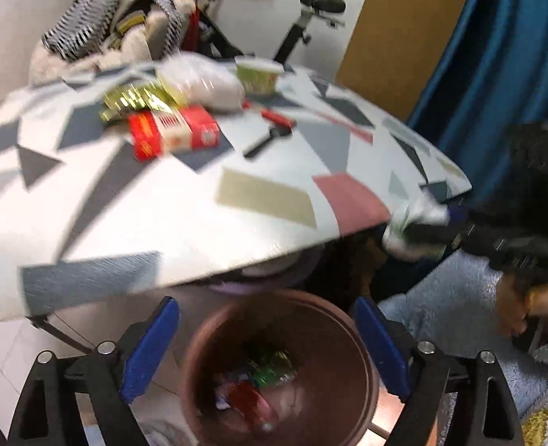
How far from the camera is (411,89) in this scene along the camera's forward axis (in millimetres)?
637

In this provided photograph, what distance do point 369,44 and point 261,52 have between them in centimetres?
79.2

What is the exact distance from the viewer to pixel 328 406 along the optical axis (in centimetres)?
34.0

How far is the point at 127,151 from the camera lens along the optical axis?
21.2 cm

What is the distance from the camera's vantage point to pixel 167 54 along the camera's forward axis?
611 millimetres

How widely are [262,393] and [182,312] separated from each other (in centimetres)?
29.3

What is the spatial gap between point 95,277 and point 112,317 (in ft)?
1.765

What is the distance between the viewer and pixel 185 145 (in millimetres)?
226

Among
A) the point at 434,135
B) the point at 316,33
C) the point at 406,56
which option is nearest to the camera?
the point at 406,56

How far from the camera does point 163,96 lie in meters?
0.251

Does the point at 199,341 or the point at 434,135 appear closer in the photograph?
the point at 199,341

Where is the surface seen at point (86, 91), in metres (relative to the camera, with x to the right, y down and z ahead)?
(-0.340, -0.245, 0.301)

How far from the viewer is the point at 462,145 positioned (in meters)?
0.520

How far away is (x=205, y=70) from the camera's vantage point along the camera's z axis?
0.256 metres

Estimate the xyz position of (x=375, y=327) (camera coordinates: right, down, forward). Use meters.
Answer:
(0.043, 0.044, 0.090)

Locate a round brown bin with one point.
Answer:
[350, 387]

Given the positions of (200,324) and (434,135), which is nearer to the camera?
(200,324)

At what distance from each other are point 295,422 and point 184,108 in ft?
1.859
